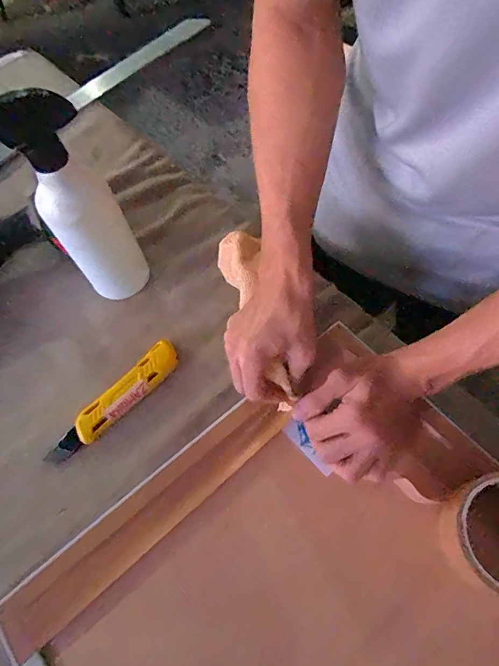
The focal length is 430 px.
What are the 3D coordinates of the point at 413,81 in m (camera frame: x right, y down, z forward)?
(0.101, -0.155, 0.265)

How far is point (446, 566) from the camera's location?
1.171 feet

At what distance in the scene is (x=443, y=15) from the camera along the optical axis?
0.691 ft

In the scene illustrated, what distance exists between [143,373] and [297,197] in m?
0.233

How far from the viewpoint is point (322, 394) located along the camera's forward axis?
383 millimetres

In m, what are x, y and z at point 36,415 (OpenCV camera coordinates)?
(-0.226, 0.087, 0.455)

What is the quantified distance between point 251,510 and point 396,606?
13.9 centimetres

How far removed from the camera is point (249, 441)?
1.346 ft

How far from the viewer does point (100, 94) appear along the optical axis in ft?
2.234

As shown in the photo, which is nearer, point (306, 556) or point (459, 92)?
point (459, 92)

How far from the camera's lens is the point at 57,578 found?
1.191 ft

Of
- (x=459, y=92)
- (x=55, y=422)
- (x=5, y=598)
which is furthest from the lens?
(x=55, y=422)

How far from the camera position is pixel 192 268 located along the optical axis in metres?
0.527

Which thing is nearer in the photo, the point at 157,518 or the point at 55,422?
the point at 157,518

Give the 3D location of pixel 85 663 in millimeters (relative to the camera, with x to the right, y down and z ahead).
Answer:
(-129, 259, 338)

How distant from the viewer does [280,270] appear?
37.5 centimetres

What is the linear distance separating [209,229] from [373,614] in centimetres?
44.1

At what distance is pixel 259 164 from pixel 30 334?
1.055 feet

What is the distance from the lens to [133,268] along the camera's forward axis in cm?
51.7

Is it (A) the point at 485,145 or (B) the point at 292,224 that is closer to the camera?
(A) the point at 485,145

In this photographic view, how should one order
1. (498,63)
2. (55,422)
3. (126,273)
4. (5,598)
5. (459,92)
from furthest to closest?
(126,273) → (55,422) → (5,598) → (459,92) → (498,63)

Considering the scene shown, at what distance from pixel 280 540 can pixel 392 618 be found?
0.344 feet

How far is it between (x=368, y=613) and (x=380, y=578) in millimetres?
28
